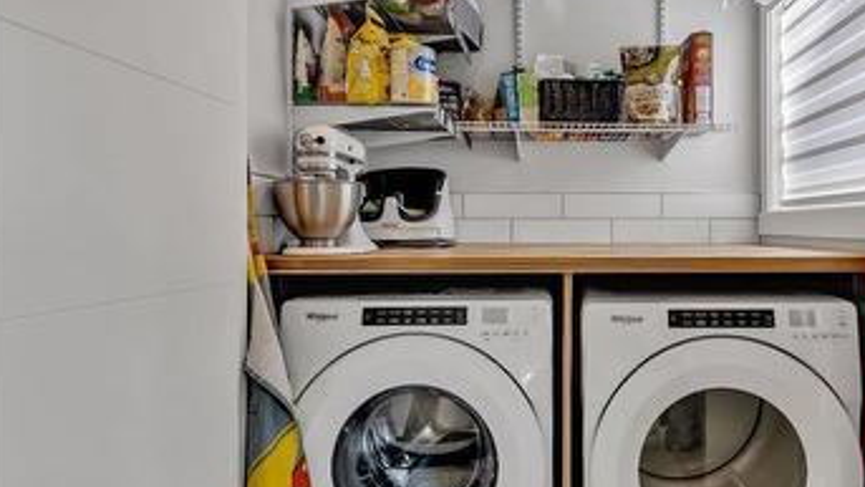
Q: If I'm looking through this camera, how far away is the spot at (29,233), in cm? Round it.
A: 128
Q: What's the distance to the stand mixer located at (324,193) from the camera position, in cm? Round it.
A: 224
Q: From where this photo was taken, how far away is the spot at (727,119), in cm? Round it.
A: 319
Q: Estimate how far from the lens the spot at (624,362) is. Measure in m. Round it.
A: 2.11
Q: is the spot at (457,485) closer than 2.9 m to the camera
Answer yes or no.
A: Yes.
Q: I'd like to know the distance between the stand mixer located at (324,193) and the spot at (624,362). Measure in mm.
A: 911
